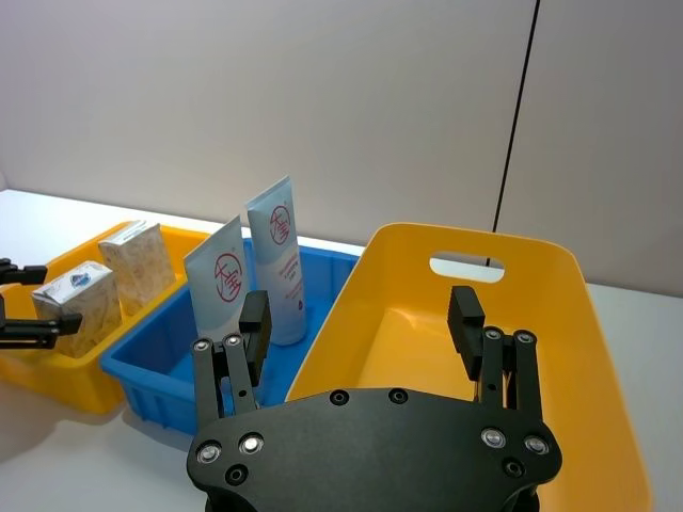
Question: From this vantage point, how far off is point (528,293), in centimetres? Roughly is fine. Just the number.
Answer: 44

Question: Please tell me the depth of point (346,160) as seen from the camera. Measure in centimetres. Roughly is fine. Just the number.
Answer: 62

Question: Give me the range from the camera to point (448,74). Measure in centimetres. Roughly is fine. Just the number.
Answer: 52

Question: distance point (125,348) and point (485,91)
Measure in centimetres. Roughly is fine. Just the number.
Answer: 49

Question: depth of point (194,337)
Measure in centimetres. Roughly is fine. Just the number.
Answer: 46

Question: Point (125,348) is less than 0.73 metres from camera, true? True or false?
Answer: true

